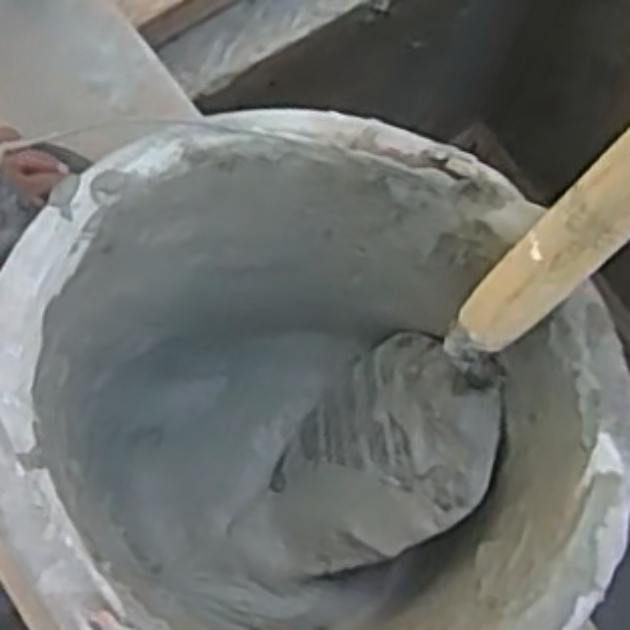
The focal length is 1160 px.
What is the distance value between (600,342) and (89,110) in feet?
1.121

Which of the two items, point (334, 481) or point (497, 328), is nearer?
point (497, 328)

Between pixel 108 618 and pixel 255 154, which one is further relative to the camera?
pixel 255 154

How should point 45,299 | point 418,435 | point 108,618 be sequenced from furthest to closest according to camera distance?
point 418,435, point 45,299, point 108,618

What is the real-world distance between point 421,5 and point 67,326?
0.490 meters

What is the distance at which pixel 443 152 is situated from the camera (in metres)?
0.488

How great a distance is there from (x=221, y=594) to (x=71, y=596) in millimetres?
153

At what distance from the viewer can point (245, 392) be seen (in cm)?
60.4

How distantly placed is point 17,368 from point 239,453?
16.9 cm

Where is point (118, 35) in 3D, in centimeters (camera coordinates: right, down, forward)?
(-11.6, -16.4, 68.9)

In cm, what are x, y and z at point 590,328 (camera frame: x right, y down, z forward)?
(10.9, 0.6, 46.9)

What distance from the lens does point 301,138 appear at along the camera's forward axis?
49.2cm

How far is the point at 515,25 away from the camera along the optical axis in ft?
3.352

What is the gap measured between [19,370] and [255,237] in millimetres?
140

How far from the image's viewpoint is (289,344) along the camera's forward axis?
1.969 ft

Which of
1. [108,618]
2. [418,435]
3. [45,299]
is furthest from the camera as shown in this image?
[418,435]

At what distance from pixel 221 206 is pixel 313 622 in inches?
7.90

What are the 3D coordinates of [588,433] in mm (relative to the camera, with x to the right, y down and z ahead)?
(106, 46, 457)

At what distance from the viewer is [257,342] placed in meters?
0.601

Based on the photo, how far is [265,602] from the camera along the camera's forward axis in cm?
54.6

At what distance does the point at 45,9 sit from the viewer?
27.25 inches

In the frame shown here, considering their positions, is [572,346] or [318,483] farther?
[318,483]

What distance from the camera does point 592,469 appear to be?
45.1 cm
